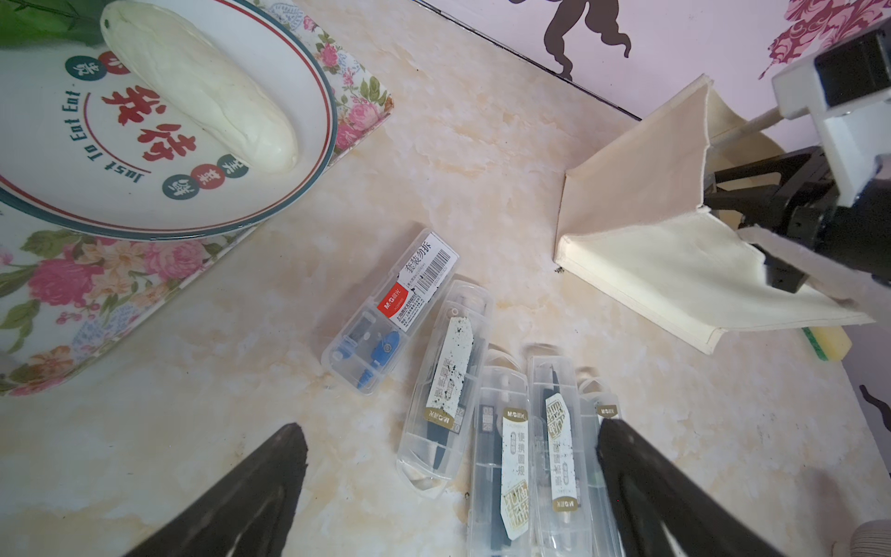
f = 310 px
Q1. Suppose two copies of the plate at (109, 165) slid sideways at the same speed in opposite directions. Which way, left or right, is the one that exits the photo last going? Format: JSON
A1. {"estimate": "right"}

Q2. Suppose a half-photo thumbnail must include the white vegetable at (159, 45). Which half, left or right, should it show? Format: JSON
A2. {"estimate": "left"}

